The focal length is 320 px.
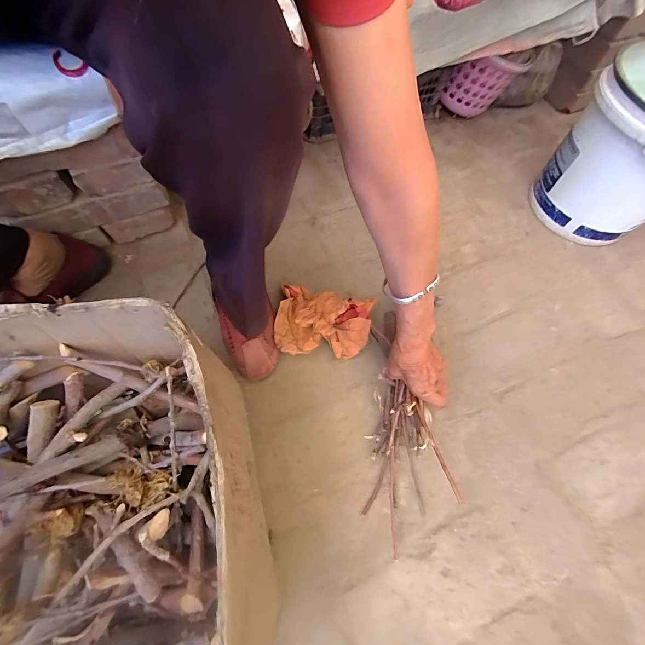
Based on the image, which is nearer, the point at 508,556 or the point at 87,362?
the point at 87,362

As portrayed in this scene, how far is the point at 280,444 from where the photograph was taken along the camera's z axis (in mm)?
494

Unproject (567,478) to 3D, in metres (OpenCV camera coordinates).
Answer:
(0.371, 0.236, 0.492)

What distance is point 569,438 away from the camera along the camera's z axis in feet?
1.729

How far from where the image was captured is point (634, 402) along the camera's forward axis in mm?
552

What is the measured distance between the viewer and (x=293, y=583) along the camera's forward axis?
421 millimetres

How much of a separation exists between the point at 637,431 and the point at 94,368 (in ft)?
2.591

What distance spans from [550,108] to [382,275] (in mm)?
788

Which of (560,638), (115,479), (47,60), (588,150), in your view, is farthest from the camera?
(588,150)

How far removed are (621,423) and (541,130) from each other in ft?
2.408

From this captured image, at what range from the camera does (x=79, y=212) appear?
0.545m

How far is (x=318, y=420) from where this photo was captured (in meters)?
0.513

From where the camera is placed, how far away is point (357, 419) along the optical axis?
519 mm

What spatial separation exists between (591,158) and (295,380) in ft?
2.201

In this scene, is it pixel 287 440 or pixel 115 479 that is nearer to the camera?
pixel 115 479

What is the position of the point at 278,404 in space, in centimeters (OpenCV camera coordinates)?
(-6.9, 13.1, 51.8)

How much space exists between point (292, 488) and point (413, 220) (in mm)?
397

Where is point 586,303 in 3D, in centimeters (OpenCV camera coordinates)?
(52.5, -3.9, 64.7)

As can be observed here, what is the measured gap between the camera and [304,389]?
0.532 meters

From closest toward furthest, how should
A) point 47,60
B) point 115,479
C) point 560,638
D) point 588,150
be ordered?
point 115,479 < point 47,60 < point 560,638 < point 588,150

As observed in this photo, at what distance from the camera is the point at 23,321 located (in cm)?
31.7

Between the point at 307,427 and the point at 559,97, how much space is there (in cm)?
112.3

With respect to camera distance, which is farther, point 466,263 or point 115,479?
point 466,263
